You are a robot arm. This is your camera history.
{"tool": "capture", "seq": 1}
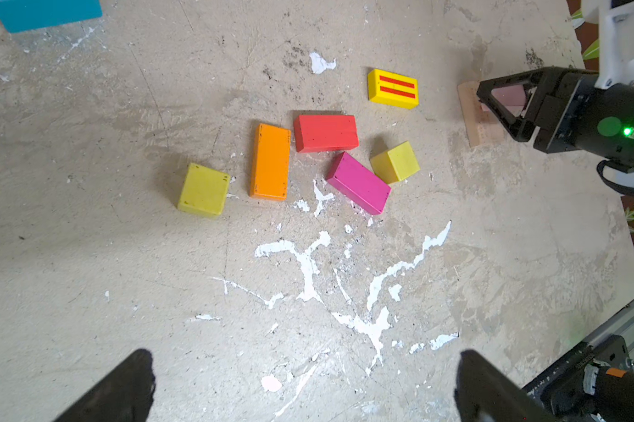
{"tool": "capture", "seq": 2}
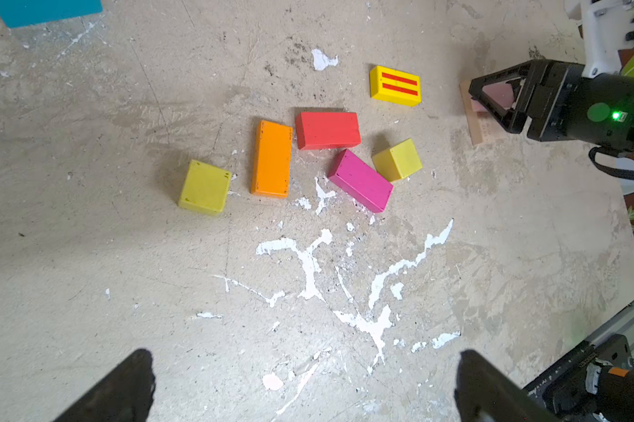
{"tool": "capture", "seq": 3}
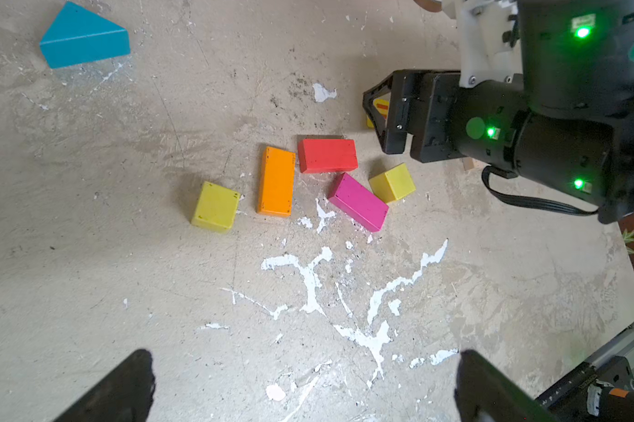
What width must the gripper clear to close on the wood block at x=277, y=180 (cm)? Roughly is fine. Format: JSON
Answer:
{"estimate_cm": 3}
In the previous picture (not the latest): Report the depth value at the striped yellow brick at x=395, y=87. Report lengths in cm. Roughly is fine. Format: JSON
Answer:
{"estimate_cm": 32}
